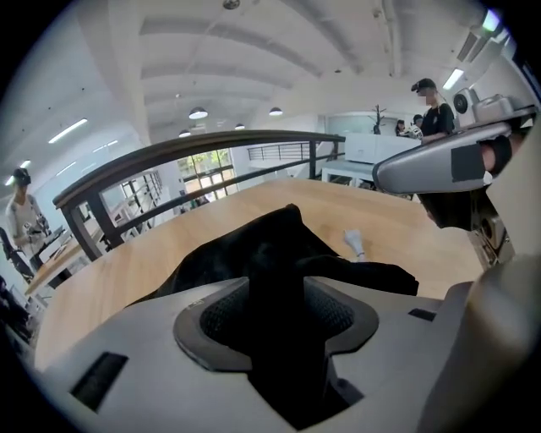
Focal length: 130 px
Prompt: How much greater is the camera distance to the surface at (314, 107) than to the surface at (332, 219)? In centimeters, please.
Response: That's about 381.6 cm.

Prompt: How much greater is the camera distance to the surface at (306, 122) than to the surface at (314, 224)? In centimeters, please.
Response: That's about 438.3 cm.

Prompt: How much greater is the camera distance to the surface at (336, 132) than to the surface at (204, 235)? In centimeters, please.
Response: That's about 456.2 cm.

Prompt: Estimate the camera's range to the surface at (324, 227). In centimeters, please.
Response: 25.7 cm from the camera.

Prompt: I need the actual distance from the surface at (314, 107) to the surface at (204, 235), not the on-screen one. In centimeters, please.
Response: Somewhere around 604.8 cm.

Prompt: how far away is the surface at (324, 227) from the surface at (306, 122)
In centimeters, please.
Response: Approximately 606.5 cm.

